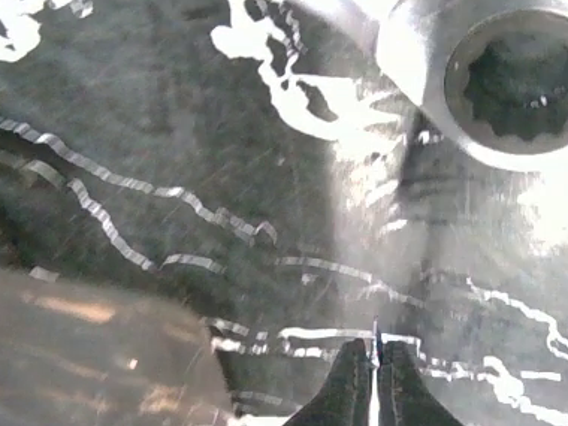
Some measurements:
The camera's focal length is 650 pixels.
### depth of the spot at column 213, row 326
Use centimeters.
20.9 centimeters

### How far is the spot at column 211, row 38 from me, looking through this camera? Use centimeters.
13.6 centimeters

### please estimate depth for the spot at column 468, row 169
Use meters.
0.138 meters

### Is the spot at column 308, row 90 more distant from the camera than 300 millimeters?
nope

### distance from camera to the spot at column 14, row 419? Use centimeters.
30.6 centimeters

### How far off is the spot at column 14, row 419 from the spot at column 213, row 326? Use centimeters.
15.0 centimeters

